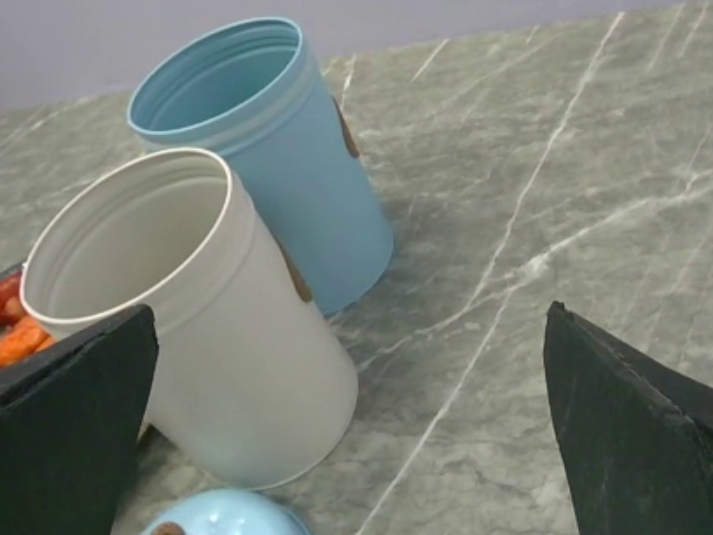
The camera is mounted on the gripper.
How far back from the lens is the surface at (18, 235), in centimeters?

64.3

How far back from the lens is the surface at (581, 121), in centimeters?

47.6

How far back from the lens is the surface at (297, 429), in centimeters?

35.1

